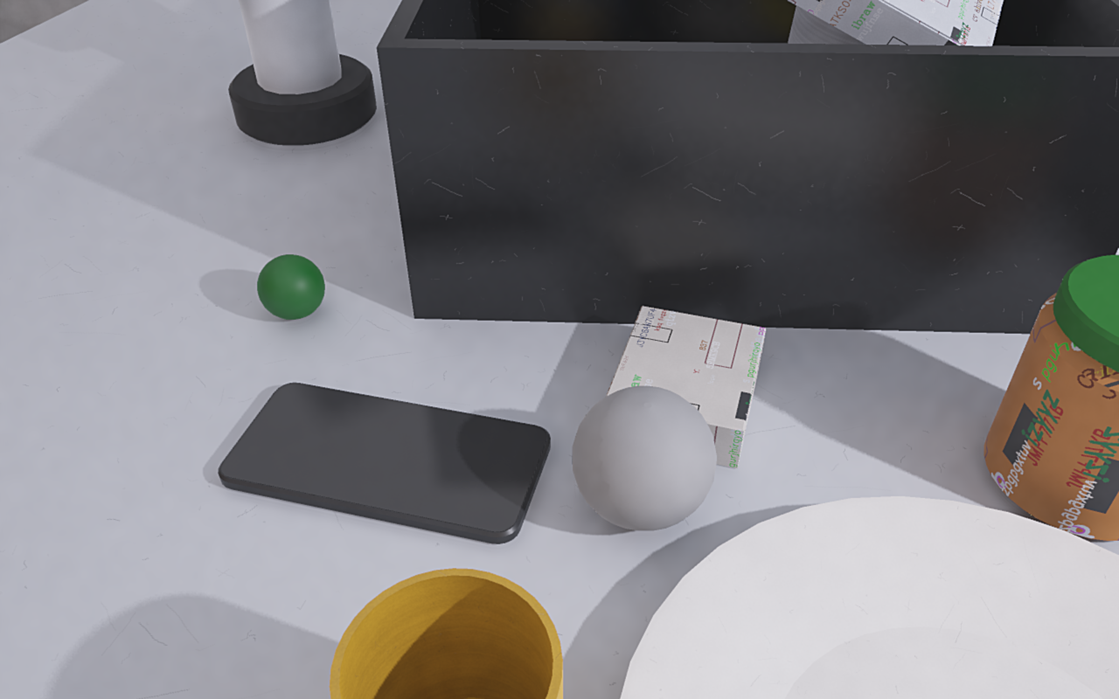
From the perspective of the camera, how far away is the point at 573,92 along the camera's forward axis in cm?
45.3

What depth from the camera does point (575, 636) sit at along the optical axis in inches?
14.99

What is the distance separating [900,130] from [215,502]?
1.283 ft

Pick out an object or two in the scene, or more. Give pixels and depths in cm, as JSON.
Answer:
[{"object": "ball", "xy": [290, 287], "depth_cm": 52.5}]

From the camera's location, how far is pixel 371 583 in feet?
1.320

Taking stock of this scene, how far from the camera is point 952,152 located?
46.3cm

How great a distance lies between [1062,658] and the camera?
36.6 cm

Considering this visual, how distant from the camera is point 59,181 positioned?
2.254 ft

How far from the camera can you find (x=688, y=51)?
43.6 cm

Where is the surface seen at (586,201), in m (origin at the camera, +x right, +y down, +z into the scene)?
(0.015, -0.082, 0.493)

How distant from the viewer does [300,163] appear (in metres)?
0.706

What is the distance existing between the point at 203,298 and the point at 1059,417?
483mm

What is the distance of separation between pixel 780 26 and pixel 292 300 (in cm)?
44.4

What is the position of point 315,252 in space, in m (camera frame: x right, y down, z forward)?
(-0.166, -0.066, 0.609)

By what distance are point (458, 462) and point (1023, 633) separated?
26.3cm

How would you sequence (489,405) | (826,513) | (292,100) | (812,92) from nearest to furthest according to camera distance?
(826,513) < (812,92) < (489,405) < (292,100)

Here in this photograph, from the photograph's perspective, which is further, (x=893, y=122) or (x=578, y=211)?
(x=578, y=211)

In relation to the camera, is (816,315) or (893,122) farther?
(816,315)
